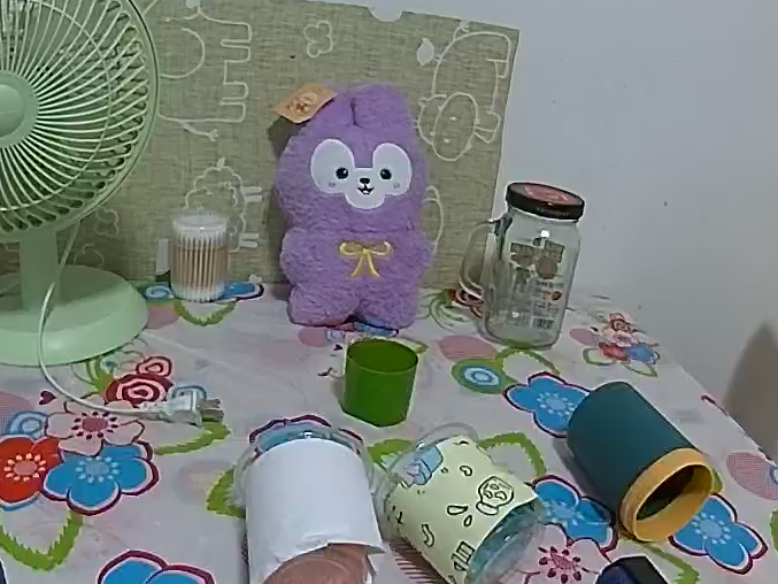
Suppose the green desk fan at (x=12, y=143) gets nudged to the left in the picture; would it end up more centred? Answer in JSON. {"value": "no"}
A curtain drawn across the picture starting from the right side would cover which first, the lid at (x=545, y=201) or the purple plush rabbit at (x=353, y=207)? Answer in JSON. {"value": "the lid"}
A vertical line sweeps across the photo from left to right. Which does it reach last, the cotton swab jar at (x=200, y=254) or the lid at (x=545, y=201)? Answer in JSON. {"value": "the lid"}
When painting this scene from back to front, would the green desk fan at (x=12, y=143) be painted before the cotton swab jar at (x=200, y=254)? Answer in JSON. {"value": "no"}
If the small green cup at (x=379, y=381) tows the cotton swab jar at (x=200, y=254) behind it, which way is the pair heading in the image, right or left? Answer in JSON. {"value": "right"}
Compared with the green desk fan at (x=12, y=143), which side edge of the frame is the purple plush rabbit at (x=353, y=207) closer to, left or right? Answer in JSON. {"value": "right"}
